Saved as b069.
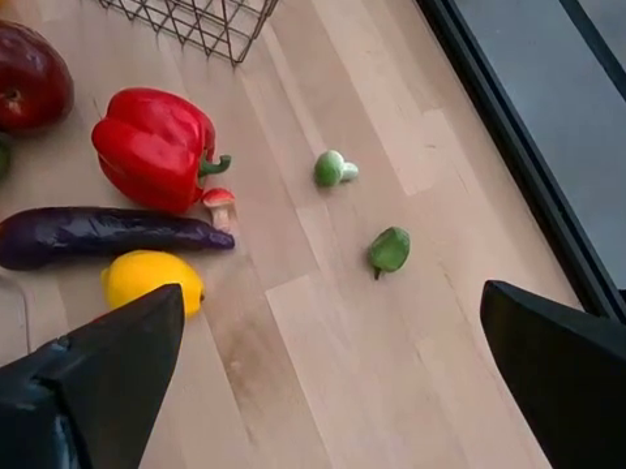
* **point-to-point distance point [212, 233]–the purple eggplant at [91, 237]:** 83mm.
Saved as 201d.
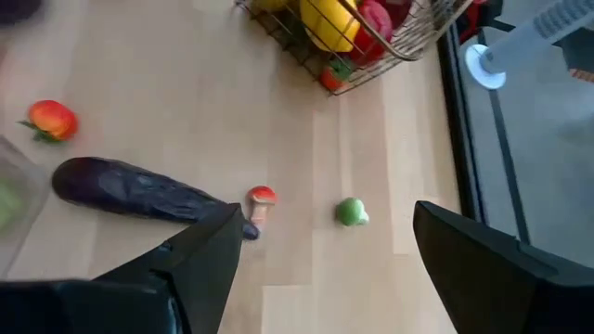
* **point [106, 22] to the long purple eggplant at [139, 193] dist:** 189mm.
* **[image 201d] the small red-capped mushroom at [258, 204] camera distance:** 283mm.
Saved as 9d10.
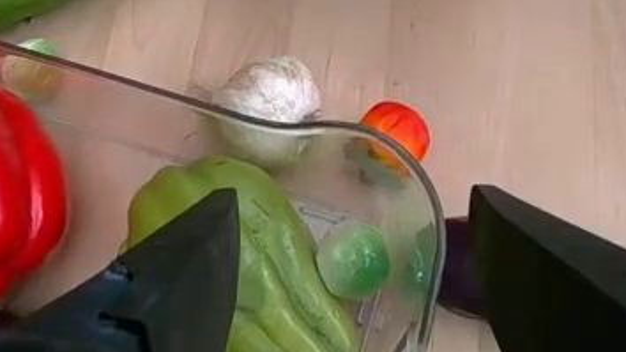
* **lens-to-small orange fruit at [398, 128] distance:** 237mm.
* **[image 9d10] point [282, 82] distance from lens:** 235mm.
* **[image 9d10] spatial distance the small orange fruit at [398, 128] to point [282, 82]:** 51mm.
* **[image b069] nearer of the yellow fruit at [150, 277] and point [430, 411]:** The yellow fruit at [150, 277].
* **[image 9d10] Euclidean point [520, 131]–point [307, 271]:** 121mm.
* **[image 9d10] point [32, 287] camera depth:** 264mm.
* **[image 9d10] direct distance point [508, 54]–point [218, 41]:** 140mm.
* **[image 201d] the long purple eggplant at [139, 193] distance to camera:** 231mm.
